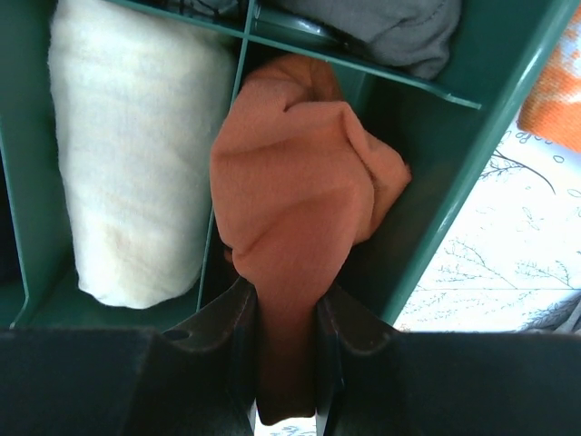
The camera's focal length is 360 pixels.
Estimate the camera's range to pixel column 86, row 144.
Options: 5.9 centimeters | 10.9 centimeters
10.9 centimeters
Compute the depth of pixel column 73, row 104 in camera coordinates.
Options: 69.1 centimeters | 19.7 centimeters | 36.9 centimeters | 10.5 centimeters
10.5 centimeters
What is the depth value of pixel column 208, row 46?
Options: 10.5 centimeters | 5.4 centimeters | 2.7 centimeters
10.5 centimeters
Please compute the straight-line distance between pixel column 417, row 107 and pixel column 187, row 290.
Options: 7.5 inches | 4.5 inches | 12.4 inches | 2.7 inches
4.5 inches
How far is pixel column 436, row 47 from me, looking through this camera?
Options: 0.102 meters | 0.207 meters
0.102 meters
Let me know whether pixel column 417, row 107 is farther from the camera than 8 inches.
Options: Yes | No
No
